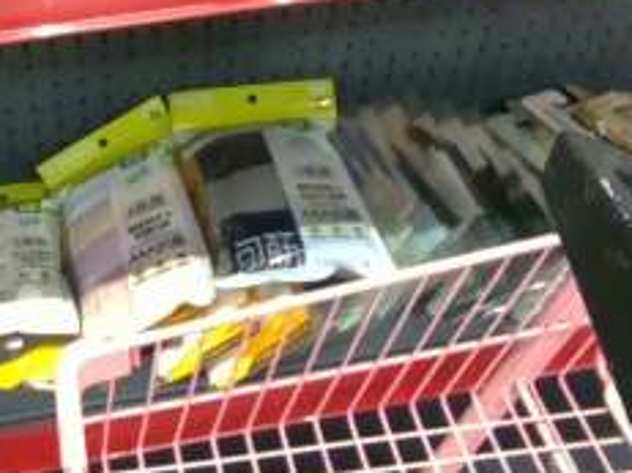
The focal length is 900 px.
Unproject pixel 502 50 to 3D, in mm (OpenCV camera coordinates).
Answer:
(188, -195, 991)

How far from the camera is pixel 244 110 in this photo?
856 millimetres

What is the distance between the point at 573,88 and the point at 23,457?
0.705 metres

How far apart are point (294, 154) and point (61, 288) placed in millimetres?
242

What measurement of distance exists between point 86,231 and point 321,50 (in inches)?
11.63

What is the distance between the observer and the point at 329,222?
2.494 ft

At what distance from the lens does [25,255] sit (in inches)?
30.22

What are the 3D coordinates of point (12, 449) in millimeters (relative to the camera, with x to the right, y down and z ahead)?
(-240, 171, 700)

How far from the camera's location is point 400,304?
2.628 feet

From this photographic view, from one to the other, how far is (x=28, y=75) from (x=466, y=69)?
460 mm

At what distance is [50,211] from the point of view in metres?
0.819

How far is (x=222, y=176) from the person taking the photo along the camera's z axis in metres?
0.801

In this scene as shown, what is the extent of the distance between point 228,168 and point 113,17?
38.9cm

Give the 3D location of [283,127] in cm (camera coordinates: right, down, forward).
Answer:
(-3.2, -10.4, 86.2)

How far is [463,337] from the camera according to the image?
82.8 centimetres

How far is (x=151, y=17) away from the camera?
433 millimetres

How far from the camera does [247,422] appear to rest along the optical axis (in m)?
0.796
